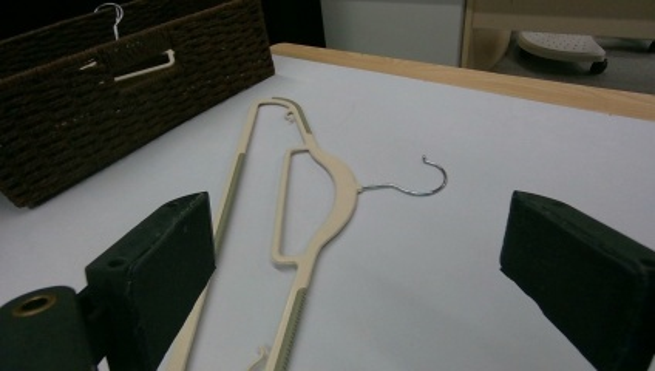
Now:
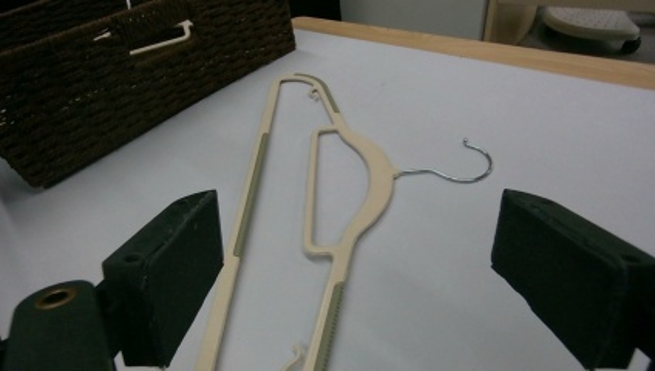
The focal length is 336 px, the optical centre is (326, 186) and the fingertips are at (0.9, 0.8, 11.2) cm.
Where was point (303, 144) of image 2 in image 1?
[276, 163]
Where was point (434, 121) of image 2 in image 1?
[398, 140]
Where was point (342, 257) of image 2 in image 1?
[305, 265]
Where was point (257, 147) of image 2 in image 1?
[233, 166]
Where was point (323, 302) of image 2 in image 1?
[286, 307]
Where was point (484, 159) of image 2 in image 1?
[440, 174]
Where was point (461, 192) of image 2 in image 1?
[418, 204]
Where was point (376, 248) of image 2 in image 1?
[339, 256]
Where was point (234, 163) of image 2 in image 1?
[211, 181]
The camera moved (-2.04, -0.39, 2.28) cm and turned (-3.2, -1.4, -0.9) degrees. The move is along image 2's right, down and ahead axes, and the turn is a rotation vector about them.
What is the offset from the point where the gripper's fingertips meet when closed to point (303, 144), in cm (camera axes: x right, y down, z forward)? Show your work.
Same point in image 1: (276, 163)
Lens distortion: small
Corrected for the turn = (276, 163) rotated by (3.2, 1.4, 0.9) degrees = (285, 143)
Shift in x = 285 - 303 = -18 px
Pixels from centre = 285 - 326 = -41 px
Depth = (focal length · move right - pixels from centre · move ahead) / shift = (336 · (-2.04) - (-41) · 2.28) / (-18) = (-685.44 - (-93.48)) / (-18) = -591.96 / (-18) = 32.9 cm
Right of the camera = (x - centre x) · depth / focal length = (303 - 326) · 32.9 / 336 = -2.3 cm
Down from the camera = (y - centre y) · depth / focal length = (144 - 186) · 32.9 / 336 = -4.1 cm
From the fingertips = (right, down, depth) - fingertips = (-2.3, -4.1, 32.9) - (0.9, 0.8, 11.2) = (-3.2, -4.9, 21.7) cm
Between the fingers? no
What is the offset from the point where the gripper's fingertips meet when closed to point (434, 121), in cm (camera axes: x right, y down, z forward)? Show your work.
Same point in image 1: (398, 140)
Lens distortion: small
Corrected for the turn = (398, 140) rotated by (3.2, 1.4, 0.9) degrees = (408, 122)
Shift in x = 408 - 434 = -26 px
Pixels from centre = 408 - 326 = 82 px
Depth = (focal length · move right - pixels from centre · move ahead) / shift = (336 · (-2.04) - 82 · 2.28) / (-26) = (-685.44 - 186.96) / (-26) = -872.4 / (-26) = 33.6 cm
Right of the camera = (x - centre x) · depth / focal length = (434 - 326) · 33.6 / 336 = 10.8 cm
Down from the camera = (y - centre y) · depth / focal length = (121 - 186) · 33.6 / 336 = -6.5 cm
From the fingertips = (right, down, depth) - fingertips = (10.8, -6.5, 33.6) - (0.9, 0.8, 11.2) = (9.9, -7.3, 22.4) cm
Between the fingers? no
